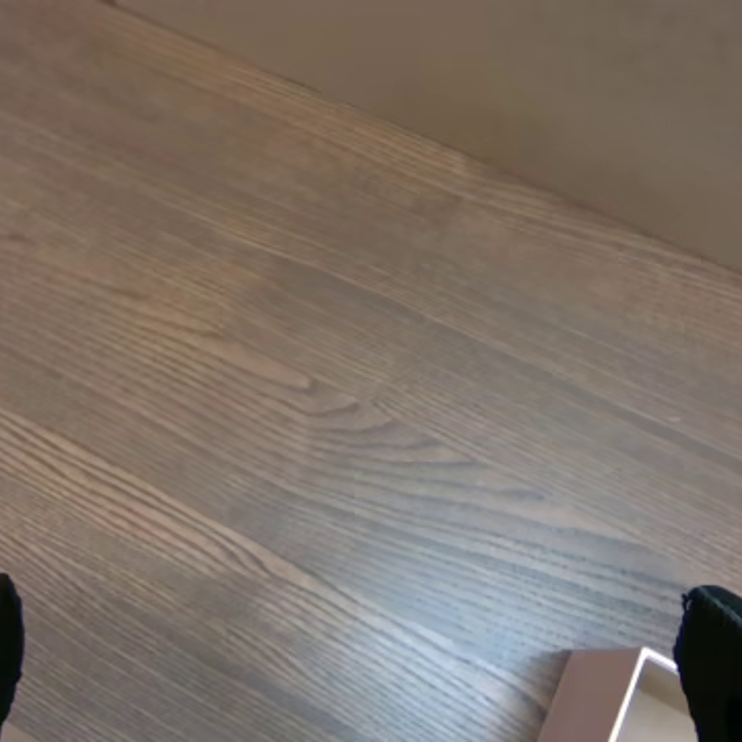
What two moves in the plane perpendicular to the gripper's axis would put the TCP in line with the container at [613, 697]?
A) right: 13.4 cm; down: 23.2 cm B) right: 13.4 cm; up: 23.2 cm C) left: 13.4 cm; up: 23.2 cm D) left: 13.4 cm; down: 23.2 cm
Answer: A) right: 13.4 cm; down: 23.2 cm
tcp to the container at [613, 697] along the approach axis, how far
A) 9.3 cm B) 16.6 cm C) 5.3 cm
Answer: B) 16.6 cm
